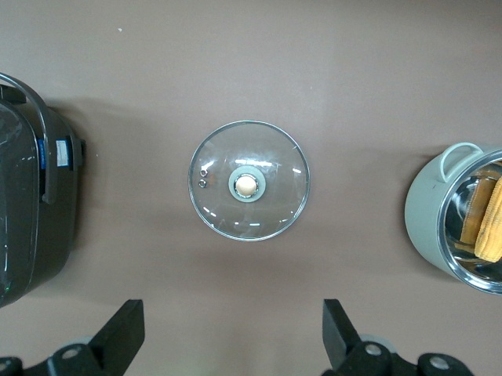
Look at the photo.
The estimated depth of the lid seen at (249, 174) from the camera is 563 mm.
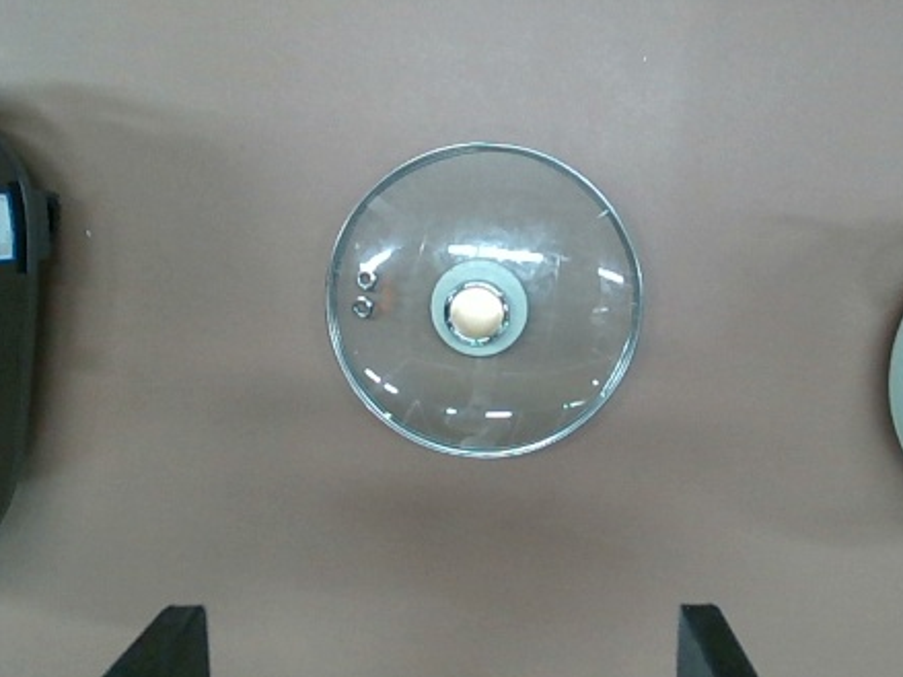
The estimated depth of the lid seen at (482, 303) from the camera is 553 mm.
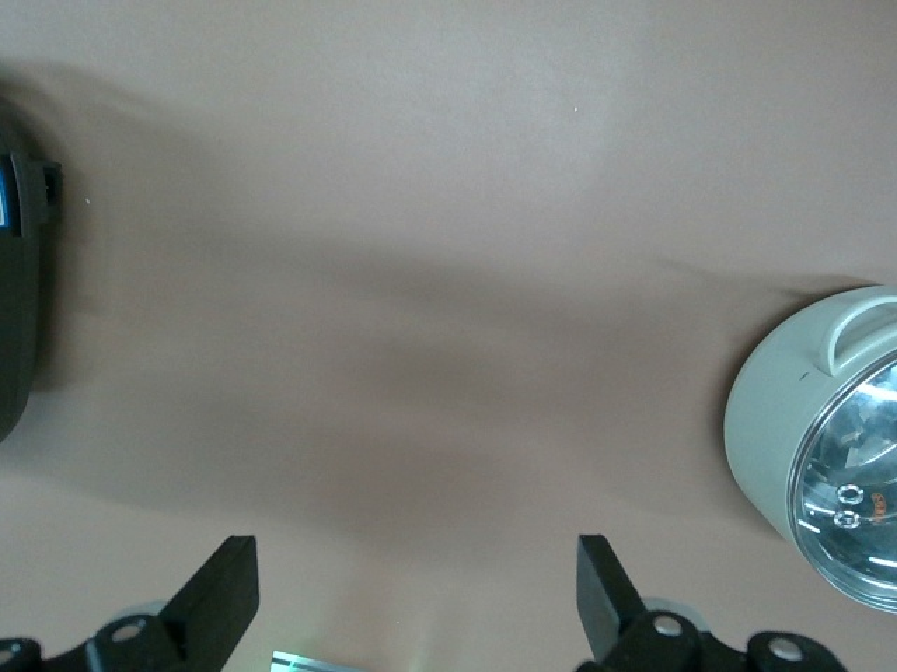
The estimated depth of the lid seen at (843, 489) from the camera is 442 mm.
